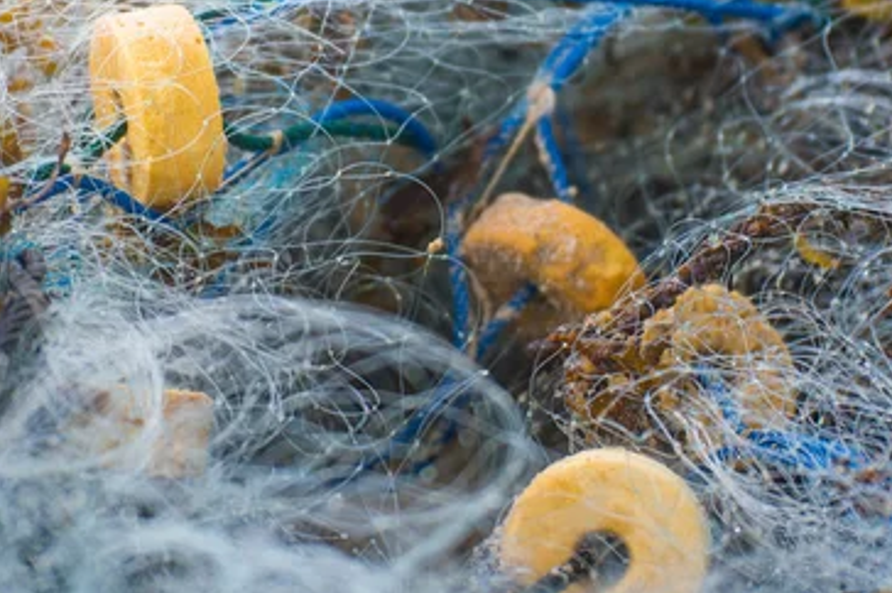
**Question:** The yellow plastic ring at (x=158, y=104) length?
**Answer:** 64 mm

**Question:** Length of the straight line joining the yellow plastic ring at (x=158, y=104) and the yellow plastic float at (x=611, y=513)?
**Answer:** 195 mm

